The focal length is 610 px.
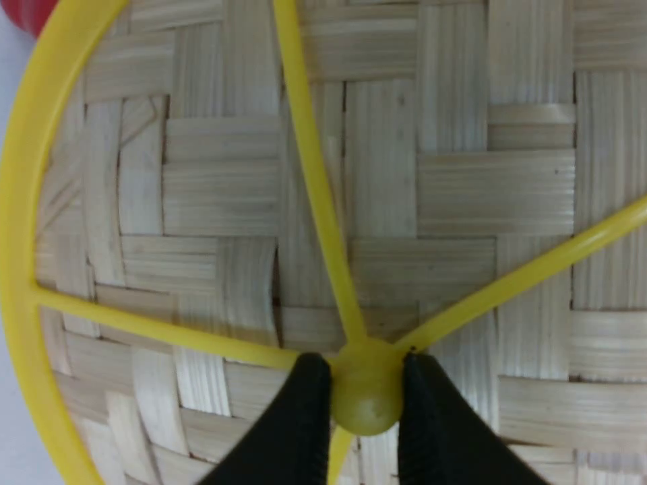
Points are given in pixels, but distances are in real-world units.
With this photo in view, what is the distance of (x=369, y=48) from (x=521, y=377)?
0.222ft

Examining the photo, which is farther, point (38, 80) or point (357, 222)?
point (38, 80)

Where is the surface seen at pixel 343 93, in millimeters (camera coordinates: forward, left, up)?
(117, -4, 29)

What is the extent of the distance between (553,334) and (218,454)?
0.08 m

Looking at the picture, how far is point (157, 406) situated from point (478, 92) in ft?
0.32

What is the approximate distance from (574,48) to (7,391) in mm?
176

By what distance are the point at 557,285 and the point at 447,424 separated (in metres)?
0.04

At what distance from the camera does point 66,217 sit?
13.9 cm

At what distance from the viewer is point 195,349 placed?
13.2cm

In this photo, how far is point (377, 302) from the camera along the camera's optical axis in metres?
0.12

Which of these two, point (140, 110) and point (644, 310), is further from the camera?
point (140, 110)

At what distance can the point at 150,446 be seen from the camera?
147 millimetres

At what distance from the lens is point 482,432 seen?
0.09 meters

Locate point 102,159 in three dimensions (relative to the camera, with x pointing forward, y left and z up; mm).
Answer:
(134, 48, 18)

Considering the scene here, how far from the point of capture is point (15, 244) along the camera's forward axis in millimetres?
142

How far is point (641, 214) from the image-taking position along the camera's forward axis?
0.336ft

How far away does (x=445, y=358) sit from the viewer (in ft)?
0.38

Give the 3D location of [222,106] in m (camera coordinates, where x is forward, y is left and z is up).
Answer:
(0.125, 0.020, 0.028)

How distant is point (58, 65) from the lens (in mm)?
138

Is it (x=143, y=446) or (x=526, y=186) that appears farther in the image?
(x=143, y=446)
